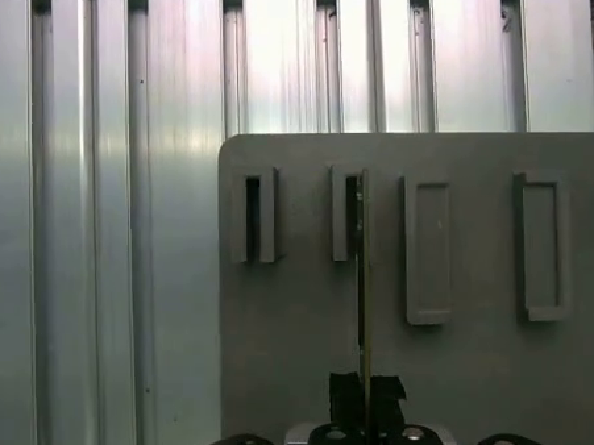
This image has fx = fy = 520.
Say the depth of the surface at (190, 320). About 21.9 centimeters.
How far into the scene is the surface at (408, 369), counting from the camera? About 20.8 centimeters.
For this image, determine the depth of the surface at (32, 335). About 22.1 centimeters.
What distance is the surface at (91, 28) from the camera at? About 22.2 centimeters.
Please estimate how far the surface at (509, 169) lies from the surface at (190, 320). About 14.4 centimeters.
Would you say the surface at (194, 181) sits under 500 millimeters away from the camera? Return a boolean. True
